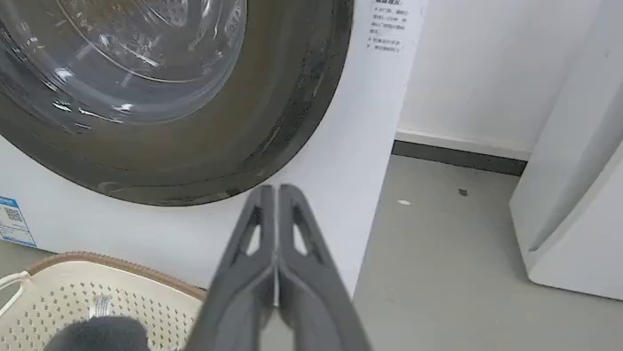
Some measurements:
shallower of the surface at (310,32) and the surface at (579,114): the surface at (310,32)
distance camera to the surface at (346,35): 355 mm
estimated depth of the surface at (488,134): 993 mm
closer to viewer the surface at (45,301) vs the surface at (459,227): the surface at (45,301)
